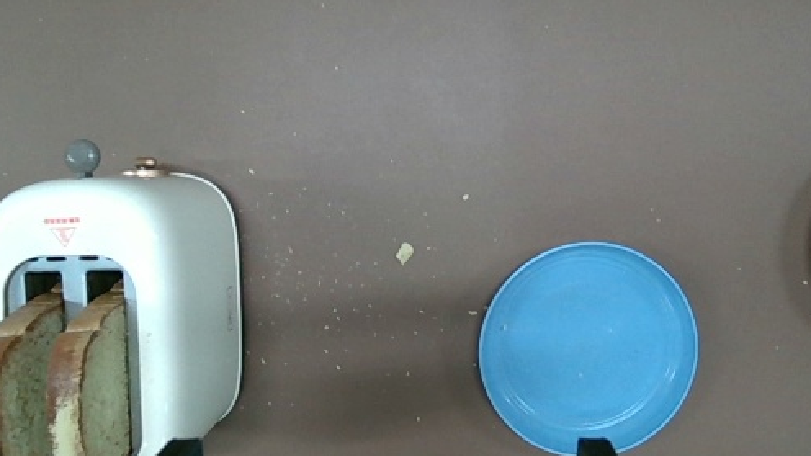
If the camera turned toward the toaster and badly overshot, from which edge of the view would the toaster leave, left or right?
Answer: Right
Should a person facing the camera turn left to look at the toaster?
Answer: No
